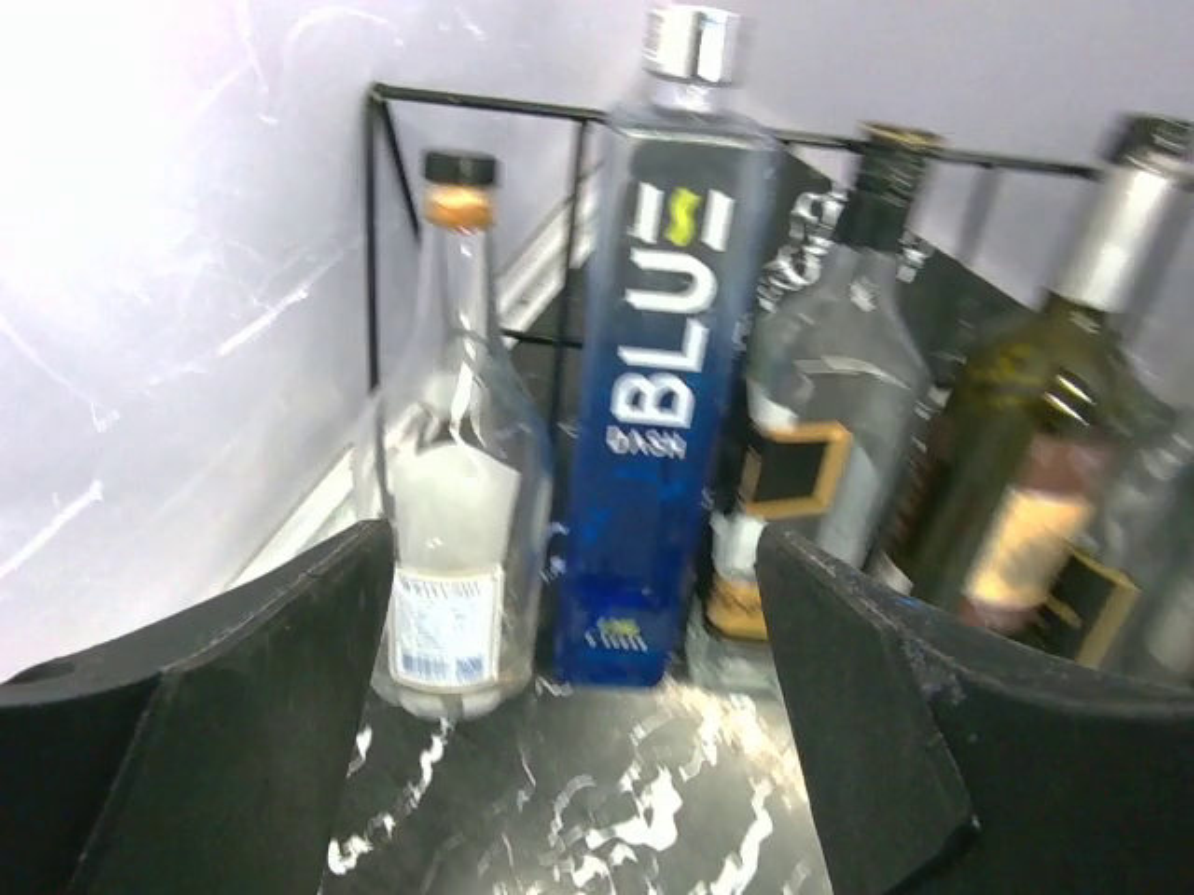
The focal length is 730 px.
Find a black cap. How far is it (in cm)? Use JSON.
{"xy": [444, 166], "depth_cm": 26.6}
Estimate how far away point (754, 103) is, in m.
0.520
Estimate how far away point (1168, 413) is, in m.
0.319
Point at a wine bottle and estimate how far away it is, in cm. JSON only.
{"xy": [1034, 420], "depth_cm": 30.4}
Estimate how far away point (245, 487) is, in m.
0.406
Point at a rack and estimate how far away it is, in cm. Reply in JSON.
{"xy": [379, 122], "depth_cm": 30.6}
